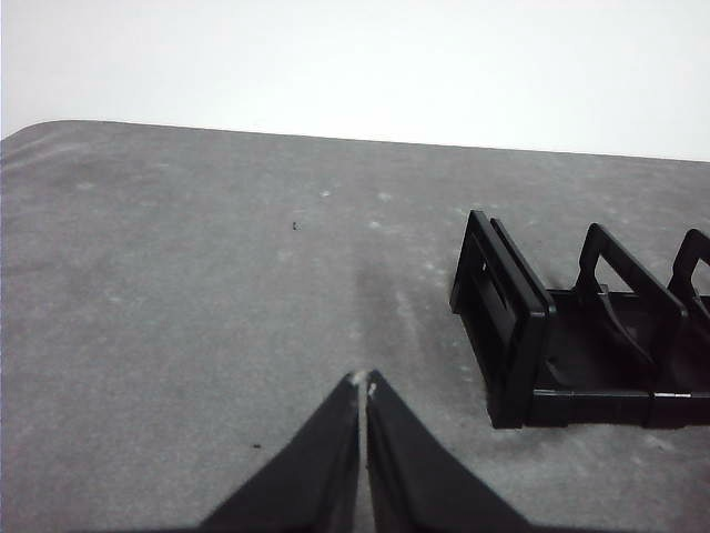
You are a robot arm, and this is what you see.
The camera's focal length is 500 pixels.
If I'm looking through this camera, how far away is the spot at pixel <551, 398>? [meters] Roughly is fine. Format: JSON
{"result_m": 0.27}

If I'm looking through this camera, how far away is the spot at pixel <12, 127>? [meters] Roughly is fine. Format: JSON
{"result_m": 0.68}

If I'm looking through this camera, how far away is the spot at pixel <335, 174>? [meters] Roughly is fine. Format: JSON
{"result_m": 0.59}

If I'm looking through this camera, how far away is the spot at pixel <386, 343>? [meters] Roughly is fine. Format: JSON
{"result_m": 0.33}

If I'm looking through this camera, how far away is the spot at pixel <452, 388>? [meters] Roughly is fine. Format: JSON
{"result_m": 0.30}

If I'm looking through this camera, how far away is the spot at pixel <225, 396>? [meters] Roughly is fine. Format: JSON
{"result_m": 0.28}

